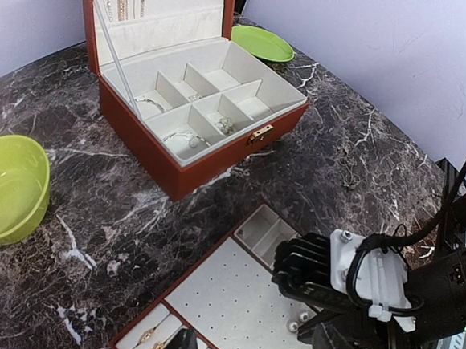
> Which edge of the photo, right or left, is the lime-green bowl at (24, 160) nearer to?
left
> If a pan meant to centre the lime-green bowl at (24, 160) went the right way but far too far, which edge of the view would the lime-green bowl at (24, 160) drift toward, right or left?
right
